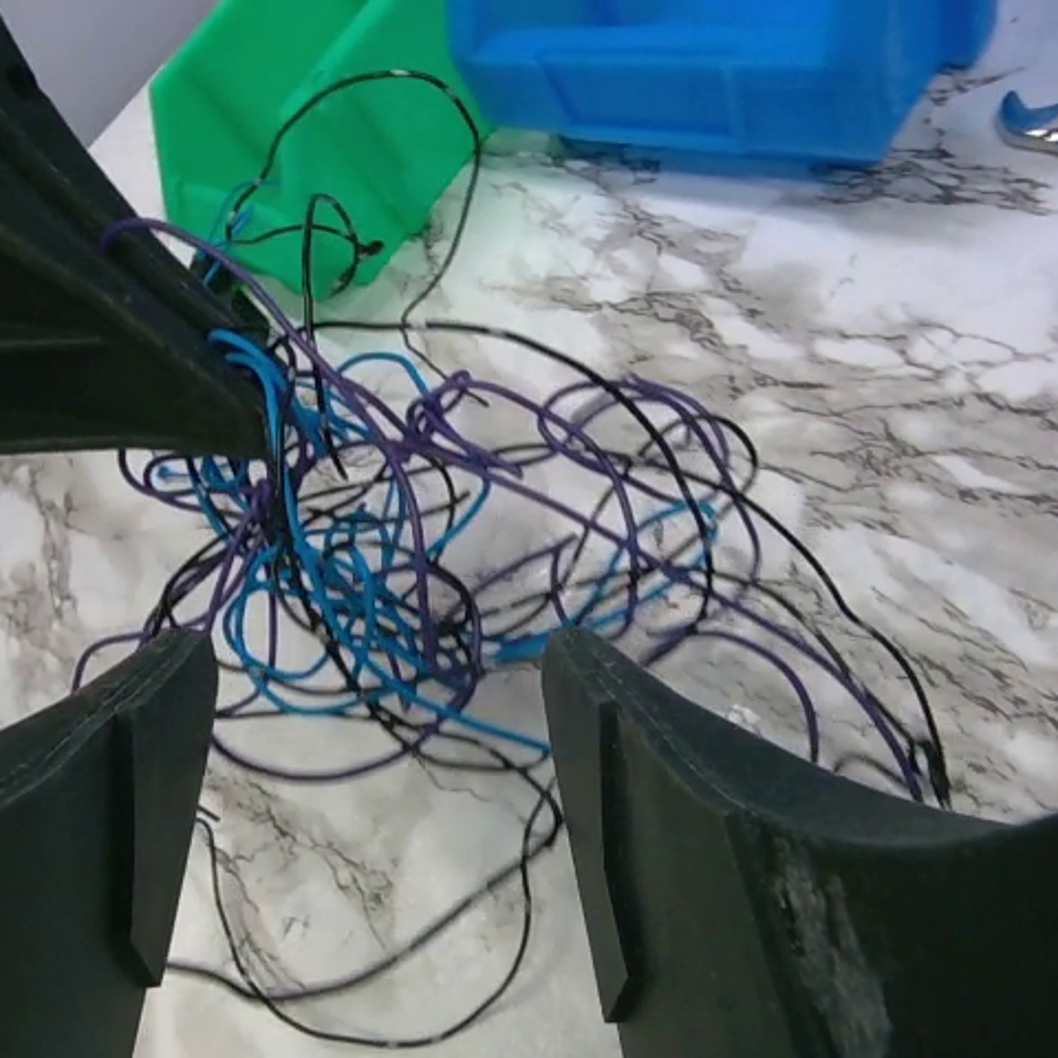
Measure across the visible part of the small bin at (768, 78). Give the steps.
True size: about 14.8 cm
Edge pixels: (468, 81), (929, 81)
Size in pixels = 929 - 468 = 461 px
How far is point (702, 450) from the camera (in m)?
0.253
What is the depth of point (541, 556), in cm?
26.4
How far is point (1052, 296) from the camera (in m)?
0.222
